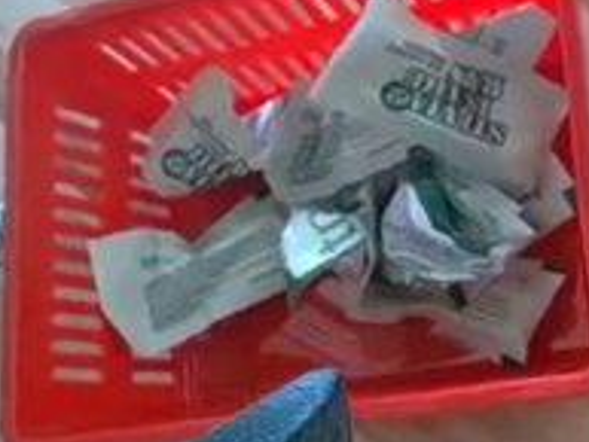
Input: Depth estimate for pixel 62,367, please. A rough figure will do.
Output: From where the picture was taken, pixel 62,367 is about 11 in away.
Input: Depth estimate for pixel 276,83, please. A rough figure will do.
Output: From where the picture was taken, pixel 276,83 is about 12 in away.
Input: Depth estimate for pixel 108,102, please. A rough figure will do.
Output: From where the picture was taken, pixel 108,102 is about 12 in away.
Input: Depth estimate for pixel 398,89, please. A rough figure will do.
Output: From where the picture was taken, pixel 398,89 is about 10 in away.
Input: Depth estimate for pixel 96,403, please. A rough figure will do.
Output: From where the picture was taken, pixel 96,403 is about 11 in away.
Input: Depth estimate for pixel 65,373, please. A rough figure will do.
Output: From where the picture was taken, pixel 65,373 is about 11 in away.
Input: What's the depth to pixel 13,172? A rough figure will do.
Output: The scene depth at pixel 13,172 is 11 in.
